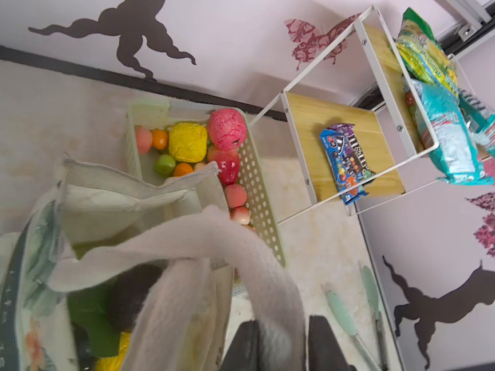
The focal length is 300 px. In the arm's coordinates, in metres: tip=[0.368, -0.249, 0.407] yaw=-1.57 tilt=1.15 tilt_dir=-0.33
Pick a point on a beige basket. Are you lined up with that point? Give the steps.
Beige basket: pixel (154, 112)
Spot straight below the gripper: (277, 339)
Gap right in the picture ≈ -0.013 m
Gap up in the picture ≈ 0.318 m
Picture right, in the arm's axes = (cos(yaw), sin(yaw)) = (cos(-1.57), sin(-1.57)) = (0.001, -1.000)
Picture up, in the arm's axes = (-sin(yaw), cos(yaw)) = (1.000, 0.001)
Move = gap right * picture right + gap up * picture up = -0.013 * (0.001, -1.000) + 0.318 * (1.000, 0.001) = (0.318, 0.013) m
Target = tip + move = (0.368, -0.249) + (0.318, 0.013) = (0.686, -0.236) m
Length of the move = sqrt(0.318^2 + 0.013^2) = 0.318 m
Lined up (within 0.02 m)? 0.318 >= 0.02, so no
